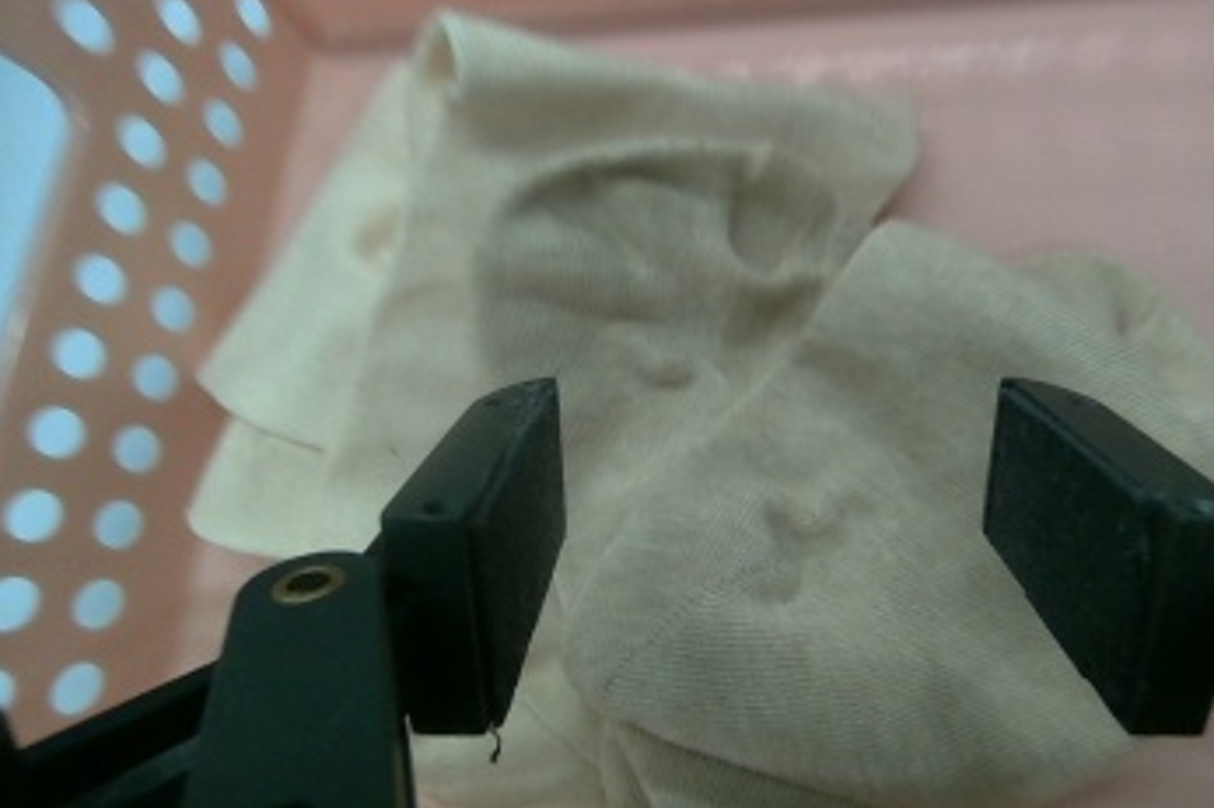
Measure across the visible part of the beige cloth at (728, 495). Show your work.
Actual size ≈ 15.9 cm
Opposite edges: (308, 215), (1114, 752)
Size in pixels = √((1114 − 308)² + (752 − 215)²) = 969 px
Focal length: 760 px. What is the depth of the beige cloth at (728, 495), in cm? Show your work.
Depth = focal length × actual size / size in pixels = 760 × 15.9 / 969 = 12.5 cm
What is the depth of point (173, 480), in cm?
15.8
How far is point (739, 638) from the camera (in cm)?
11.4
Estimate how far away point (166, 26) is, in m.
0.158
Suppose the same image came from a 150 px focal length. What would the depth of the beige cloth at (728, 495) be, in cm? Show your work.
Depth = focal length × actual size / size in pixels = 150 × 15.9 / 969 = 2.5 cm
